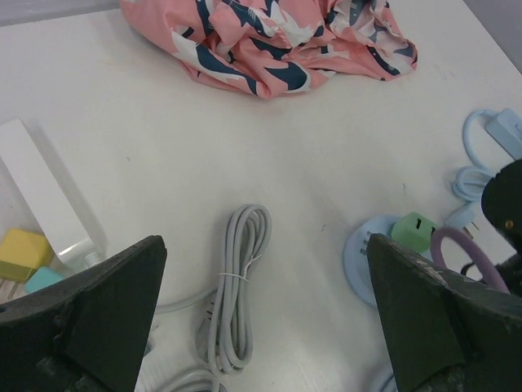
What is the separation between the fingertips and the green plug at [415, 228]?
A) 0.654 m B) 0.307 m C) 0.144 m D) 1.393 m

B)

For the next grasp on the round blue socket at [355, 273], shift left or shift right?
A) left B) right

B)

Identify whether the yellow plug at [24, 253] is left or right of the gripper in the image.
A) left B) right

A)

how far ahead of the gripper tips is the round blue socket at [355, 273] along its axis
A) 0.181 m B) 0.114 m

B)

